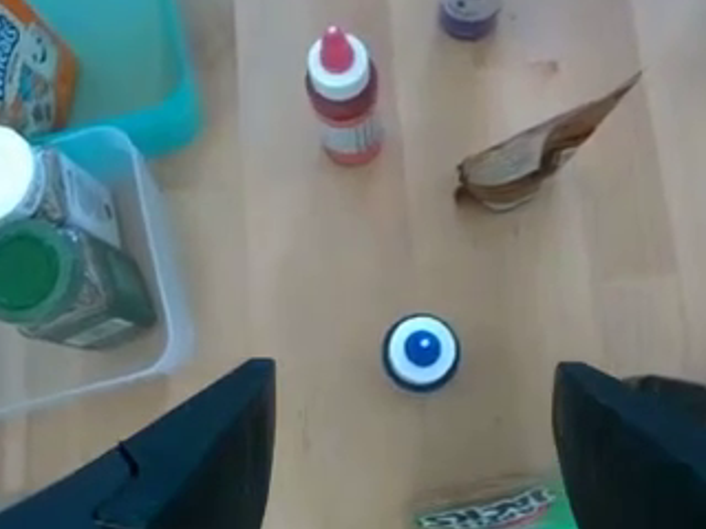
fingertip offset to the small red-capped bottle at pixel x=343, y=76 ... Left by 12 mm, then up by 27 mm, then forward by 232 mm.
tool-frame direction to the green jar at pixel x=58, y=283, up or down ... Down.
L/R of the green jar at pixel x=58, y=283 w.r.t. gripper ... Left.
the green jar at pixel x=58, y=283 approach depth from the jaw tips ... 178 mm.
